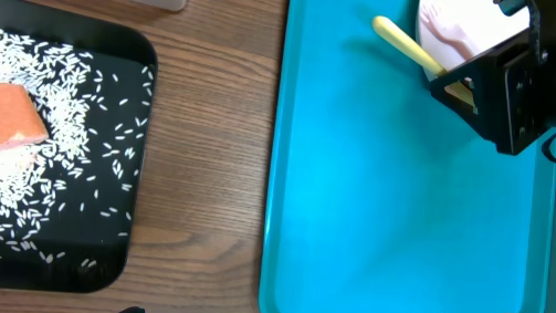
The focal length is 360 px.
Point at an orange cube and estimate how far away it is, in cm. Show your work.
Position in the image: (6, 115)
Edge pixels: (7, 83), (7, 146)
Apparent span = 146 − 83 = 63 px
Real span ≈ 4.3 cm
Depth = focal length × real span / apparent span = 360 × 4.3 / 63 = 24.6 cm
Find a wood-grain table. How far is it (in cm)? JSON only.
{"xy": [211, 166], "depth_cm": 30.1}
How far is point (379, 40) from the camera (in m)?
0.341
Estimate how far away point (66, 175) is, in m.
0.270
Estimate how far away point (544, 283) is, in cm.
38.3
